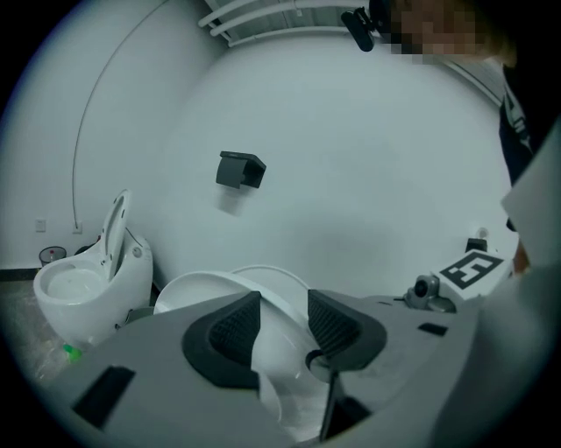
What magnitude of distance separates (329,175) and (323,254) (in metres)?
0.296

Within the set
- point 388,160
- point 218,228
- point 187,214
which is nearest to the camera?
point 388,160

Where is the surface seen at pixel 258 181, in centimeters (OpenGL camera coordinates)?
(-10.1, 18.0, -53.9)

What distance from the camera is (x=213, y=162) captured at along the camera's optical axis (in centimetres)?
62.0

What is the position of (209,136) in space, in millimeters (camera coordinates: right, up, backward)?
(-434, 525, -644)

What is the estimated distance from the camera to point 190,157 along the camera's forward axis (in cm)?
67.8

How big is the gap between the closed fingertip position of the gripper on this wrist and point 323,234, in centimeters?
38.7

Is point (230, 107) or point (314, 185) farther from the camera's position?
point (230, 107)

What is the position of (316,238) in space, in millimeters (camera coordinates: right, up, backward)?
(125, -54, -476)

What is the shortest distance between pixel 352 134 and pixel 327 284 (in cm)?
61.0

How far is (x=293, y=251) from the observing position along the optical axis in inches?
19.58

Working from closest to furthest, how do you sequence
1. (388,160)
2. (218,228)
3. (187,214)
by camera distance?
(388,160) < (218,228) < (187,214)

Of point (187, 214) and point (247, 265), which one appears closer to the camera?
point (247, 265)

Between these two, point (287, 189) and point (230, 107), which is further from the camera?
point (230, 107)

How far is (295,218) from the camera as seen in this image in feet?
1.634

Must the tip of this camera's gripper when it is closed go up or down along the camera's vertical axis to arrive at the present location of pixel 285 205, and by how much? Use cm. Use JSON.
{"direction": "up", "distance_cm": 12.7}

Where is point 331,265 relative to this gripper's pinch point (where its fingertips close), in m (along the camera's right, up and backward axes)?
(0.175, -0.100, -0.348)

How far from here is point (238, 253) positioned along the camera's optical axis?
56.1 cm

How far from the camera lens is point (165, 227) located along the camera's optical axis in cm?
72.8

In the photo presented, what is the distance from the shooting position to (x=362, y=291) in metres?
0.421

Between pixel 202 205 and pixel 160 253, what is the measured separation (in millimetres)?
566

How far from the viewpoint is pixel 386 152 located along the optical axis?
15.99 inches

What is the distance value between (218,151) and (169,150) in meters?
0.586

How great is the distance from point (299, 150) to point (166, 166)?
97.3 cm

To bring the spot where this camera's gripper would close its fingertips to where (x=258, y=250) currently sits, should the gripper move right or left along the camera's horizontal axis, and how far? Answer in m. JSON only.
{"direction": "left", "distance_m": 0.107}

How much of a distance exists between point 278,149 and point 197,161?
49.7 cm

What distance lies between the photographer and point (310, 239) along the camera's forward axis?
0.481 metres
